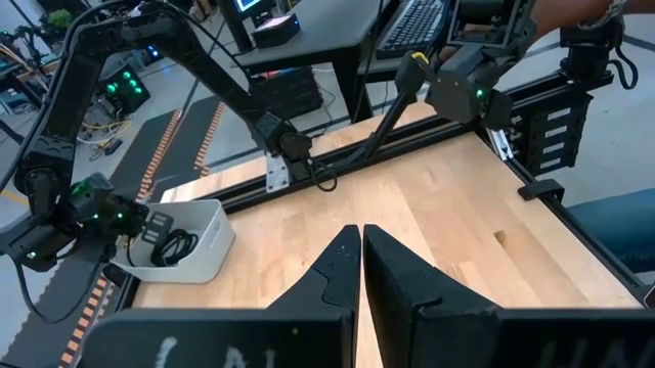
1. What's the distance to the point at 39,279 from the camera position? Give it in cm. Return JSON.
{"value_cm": 216.3}
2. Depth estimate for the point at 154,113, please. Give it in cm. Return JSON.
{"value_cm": 389.8}
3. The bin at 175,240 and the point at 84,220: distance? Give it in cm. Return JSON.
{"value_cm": 20.0}
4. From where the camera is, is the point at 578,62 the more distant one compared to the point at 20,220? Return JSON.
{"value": true}
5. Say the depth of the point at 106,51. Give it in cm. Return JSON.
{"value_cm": 42.1}
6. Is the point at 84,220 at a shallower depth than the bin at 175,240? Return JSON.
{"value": true}
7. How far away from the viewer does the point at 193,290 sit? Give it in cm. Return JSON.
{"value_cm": 58.2}
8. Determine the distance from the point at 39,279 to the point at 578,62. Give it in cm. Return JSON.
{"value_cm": 296.8}
